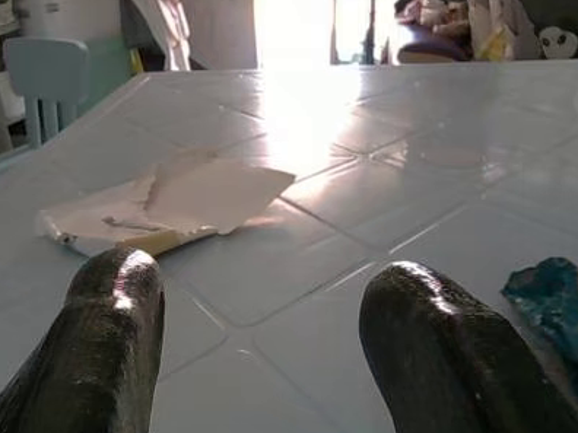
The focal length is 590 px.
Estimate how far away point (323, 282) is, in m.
0.325
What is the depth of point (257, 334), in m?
0.287
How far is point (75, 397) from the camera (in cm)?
6.4
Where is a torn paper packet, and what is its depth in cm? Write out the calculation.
Pixel: (196, 196)
Opposite edges: (51, 238), (279, 170)
Size in pixels = sqrt((279 - 51)**2 + (238 - 170)**2) = 238 px
Real size ~ 17.2 cm
Distance from the camera = focal length * real size / size in pixels = 590 * 17.2 / 238 = 42.6 cm
